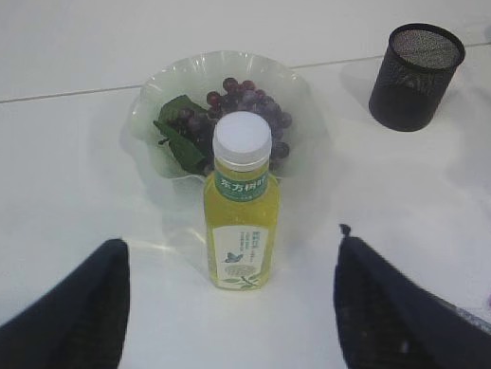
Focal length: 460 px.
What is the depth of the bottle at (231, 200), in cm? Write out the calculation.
Real size ≈ 5.7 cm
Opposite edges: (204, 200), (278, 200)
Size in pixels = 278 - 204 = 74 px
Distance from the camera = focal length · real size / size in pixels = 460 · 5.7 / 74 = 35.4 cm
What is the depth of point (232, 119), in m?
0.322
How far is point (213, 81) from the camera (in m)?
0.598
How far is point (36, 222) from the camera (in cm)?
50.6
